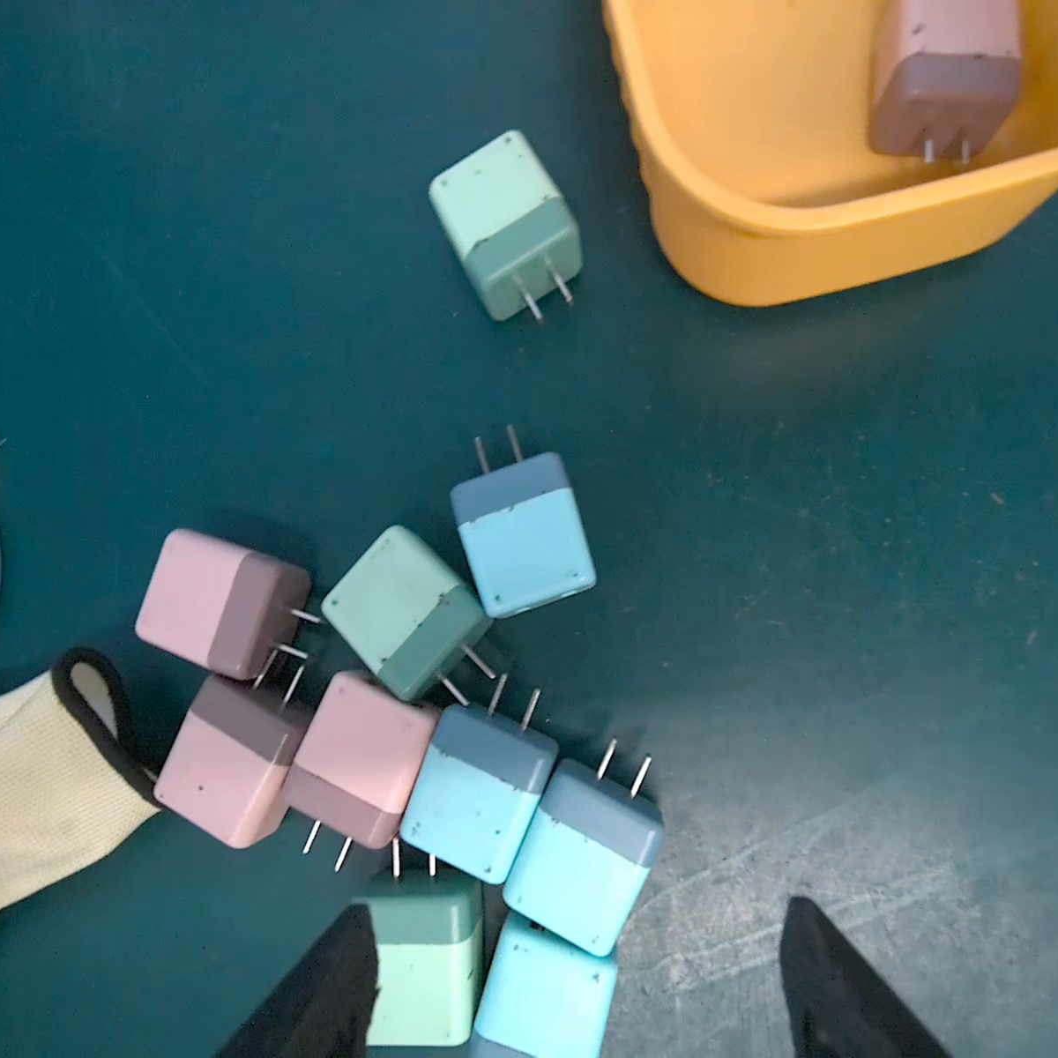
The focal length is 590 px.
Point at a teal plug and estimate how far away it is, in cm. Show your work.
Pixel: (496, 200)
Edge pixels: (460, 261), (564, 202)
Apparent size = √((564 − 460)² + (261 − 202)²) = 120 px
Physical size ≈ 4.2 cm
Distance from the camera = focal length × physical size ÷ apparent size = 590 × 4.2 ÷ 120 = 20.6 cm
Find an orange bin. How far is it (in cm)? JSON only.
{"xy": [791, 214], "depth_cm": 15.9}
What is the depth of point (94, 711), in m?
0.204
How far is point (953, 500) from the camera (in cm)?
21.7
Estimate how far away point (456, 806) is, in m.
0.199
